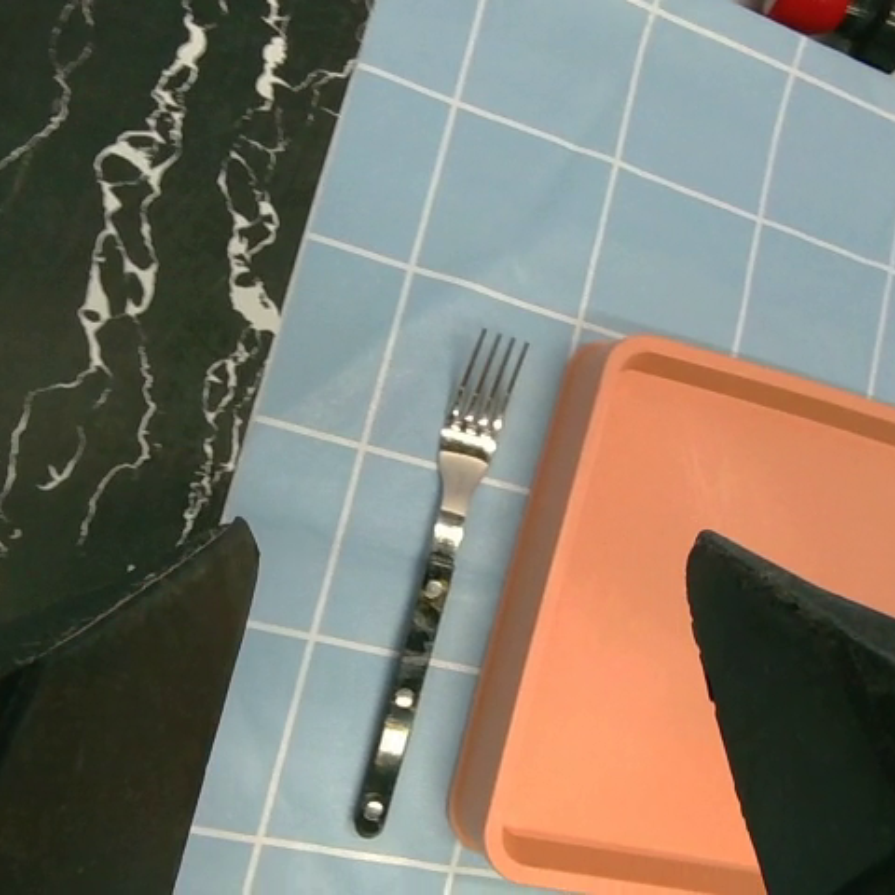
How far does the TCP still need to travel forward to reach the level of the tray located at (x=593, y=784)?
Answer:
0.4 inches
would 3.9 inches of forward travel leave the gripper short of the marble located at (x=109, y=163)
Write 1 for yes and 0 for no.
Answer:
1
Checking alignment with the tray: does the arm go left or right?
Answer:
right
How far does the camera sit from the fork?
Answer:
12.6 inches
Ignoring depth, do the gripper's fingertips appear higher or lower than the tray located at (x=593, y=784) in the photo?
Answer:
higher
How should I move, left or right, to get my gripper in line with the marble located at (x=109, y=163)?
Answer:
left
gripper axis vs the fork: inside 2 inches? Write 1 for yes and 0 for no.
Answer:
0
